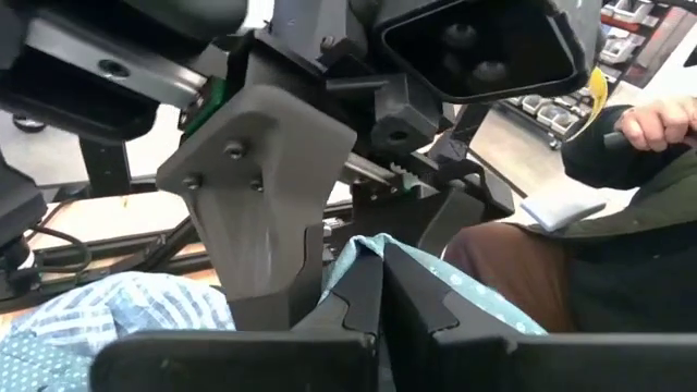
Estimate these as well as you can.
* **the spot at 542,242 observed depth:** 34.6 inches
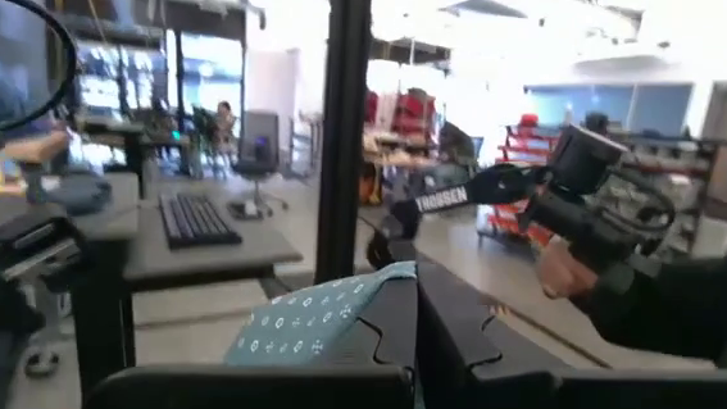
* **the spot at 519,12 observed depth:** 181.8 inches
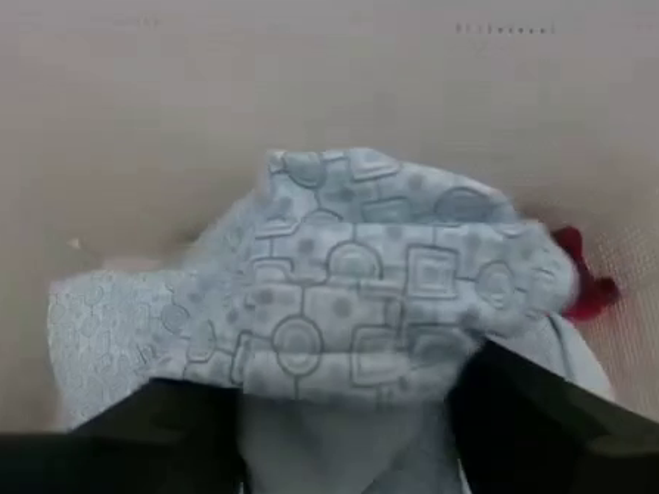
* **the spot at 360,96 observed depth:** 8.1 inches
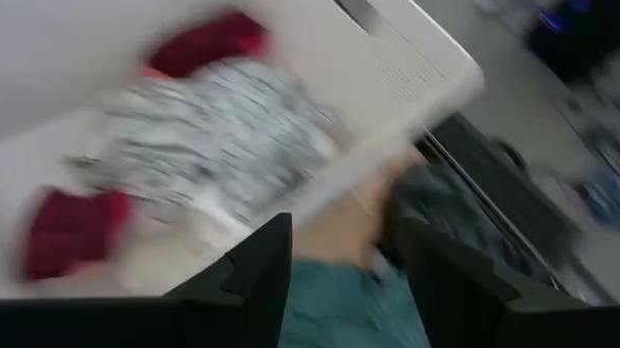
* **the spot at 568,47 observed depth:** 78.7 inches
